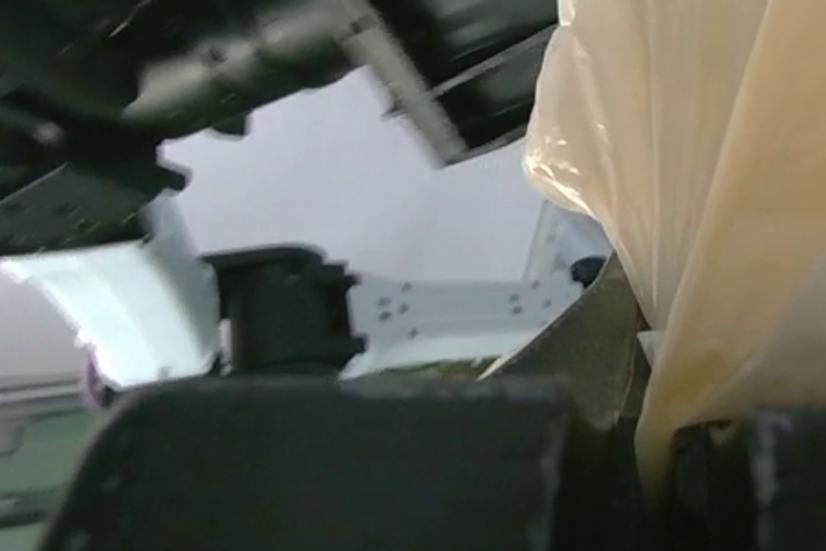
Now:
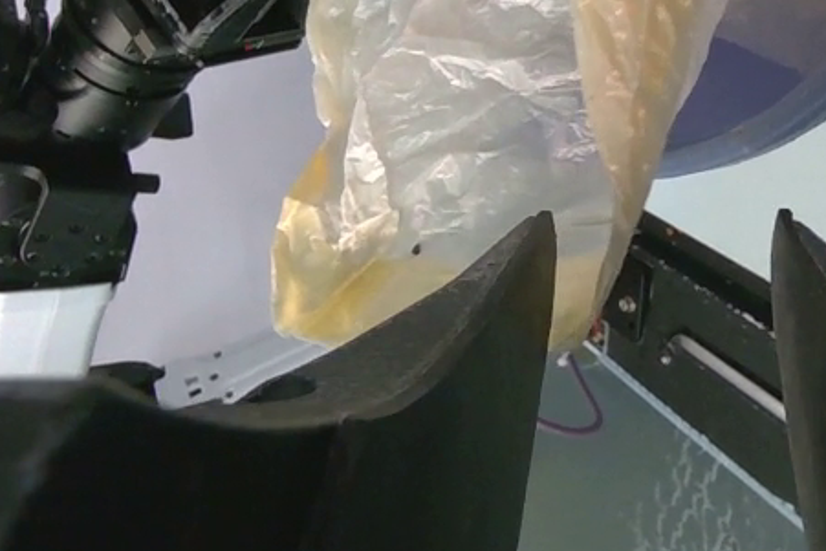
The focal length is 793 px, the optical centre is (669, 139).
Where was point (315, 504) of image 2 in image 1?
on the gripper
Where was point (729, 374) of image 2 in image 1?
hidden
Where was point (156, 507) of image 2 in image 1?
on the gripper
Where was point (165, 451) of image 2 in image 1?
on the gripper
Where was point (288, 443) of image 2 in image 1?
on the gripper
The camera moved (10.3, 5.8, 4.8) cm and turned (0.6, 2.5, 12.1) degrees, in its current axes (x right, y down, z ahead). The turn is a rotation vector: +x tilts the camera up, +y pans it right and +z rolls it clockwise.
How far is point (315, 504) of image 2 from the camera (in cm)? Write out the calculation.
Match in image 1: it moves with the camera, so can't triangulate
Depth ≈ 5.0 cm
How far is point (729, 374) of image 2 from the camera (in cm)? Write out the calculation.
Match in image 1: hidden, so can't triangulate
Depth ≈ 58.6 cm
